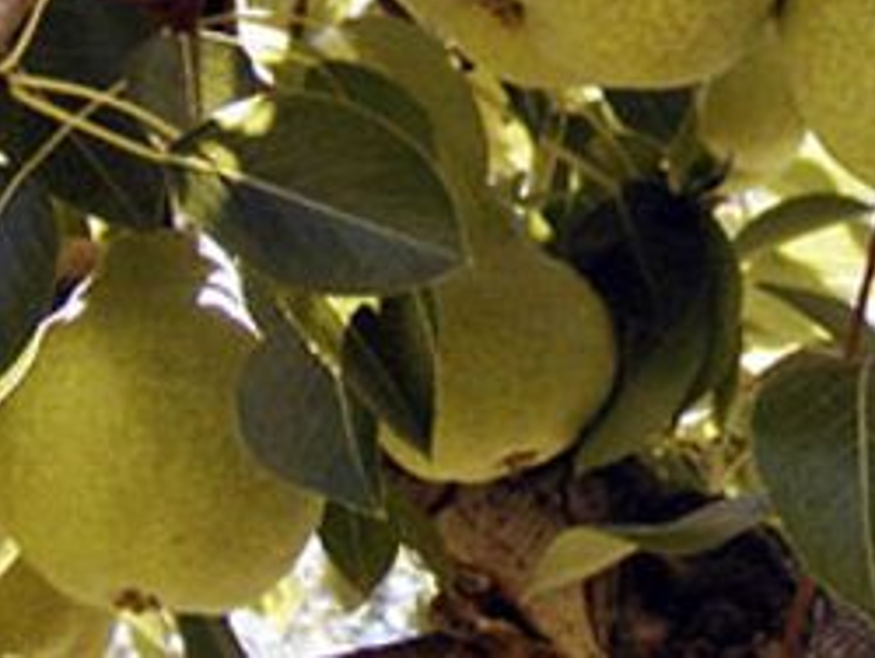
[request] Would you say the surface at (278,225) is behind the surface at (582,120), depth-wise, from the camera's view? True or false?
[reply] false
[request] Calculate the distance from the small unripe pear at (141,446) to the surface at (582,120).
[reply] ~22 cm
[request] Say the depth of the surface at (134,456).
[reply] ~84 cm
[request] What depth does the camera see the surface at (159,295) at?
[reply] ~86 cm
